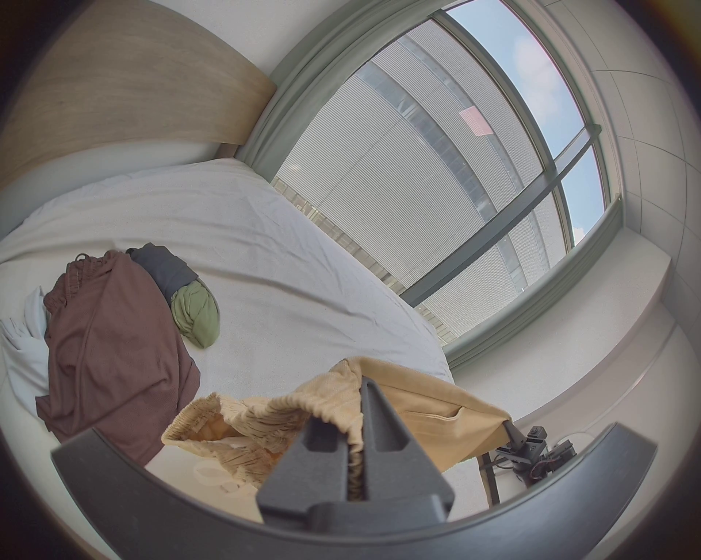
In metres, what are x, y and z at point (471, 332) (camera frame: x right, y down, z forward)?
(1.135, 0.491, 1.556)

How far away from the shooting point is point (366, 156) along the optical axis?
1039 mm

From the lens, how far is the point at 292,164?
1060 millimetres

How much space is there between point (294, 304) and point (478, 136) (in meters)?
1.492

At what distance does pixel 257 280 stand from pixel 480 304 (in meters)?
1.762

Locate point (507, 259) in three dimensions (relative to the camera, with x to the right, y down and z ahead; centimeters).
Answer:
(129.1, -16.8, 126.7)

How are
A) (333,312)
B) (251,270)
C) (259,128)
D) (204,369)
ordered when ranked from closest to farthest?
(204,369) → (251,270) → (333,312) → (259,128)

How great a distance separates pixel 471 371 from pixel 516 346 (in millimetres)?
528

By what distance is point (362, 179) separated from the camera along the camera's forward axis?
3.664 ft

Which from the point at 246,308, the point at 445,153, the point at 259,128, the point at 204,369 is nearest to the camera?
the point at 204,369

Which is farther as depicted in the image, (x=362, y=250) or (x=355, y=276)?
(x=362, y=250)

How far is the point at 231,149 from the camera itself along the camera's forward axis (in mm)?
826

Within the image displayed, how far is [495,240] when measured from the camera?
1.156 m

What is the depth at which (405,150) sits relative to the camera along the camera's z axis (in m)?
1.009

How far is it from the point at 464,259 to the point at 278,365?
54.25 inches

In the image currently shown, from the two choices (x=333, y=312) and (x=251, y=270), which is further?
(x=333, y=312)

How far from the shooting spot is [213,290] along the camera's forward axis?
389mm

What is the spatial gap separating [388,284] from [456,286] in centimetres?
56.0

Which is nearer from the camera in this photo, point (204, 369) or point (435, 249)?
point (204, 369)

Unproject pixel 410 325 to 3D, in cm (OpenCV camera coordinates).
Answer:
(38.8, 29.3, 117.1)

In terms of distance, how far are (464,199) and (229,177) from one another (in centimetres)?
144.1

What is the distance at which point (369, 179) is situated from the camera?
1.114m

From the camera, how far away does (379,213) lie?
1232 mm
